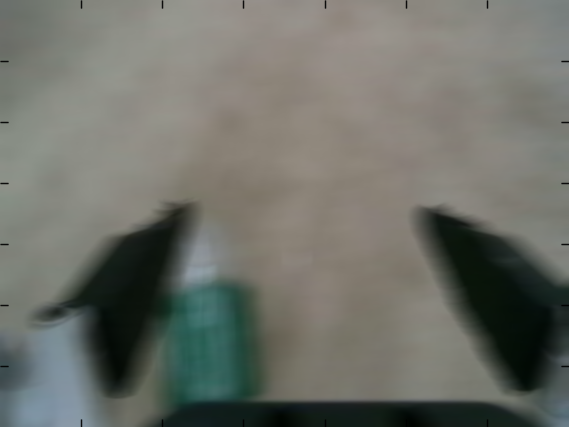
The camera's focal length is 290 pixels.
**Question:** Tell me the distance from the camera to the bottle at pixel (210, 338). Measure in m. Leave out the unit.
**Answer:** 0.167

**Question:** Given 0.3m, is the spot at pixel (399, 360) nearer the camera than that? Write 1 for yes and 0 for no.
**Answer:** 1

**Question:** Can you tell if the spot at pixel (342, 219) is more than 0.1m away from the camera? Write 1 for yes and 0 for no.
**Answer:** 1

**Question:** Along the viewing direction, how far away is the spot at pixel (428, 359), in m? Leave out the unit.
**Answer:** 0.233

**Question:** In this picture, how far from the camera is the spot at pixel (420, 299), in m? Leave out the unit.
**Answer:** 0.251

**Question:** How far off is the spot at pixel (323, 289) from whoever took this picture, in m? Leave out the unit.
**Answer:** 0.246

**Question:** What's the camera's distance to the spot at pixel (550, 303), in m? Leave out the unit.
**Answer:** 0.070

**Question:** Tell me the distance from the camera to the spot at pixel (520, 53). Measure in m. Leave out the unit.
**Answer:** 0.386

